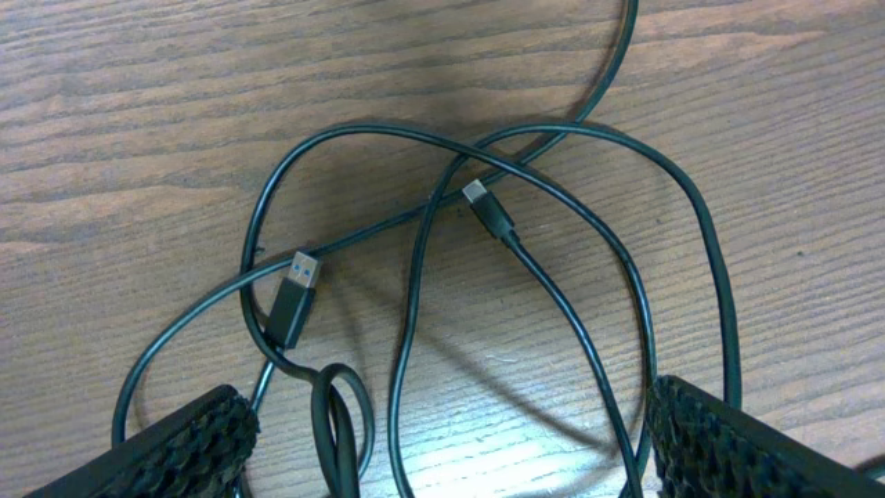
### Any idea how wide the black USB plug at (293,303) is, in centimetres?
1.5 cm

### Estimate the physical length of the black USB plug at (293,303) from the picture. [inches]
1.5 in

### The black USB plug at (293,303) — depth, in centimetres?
18.2 cm

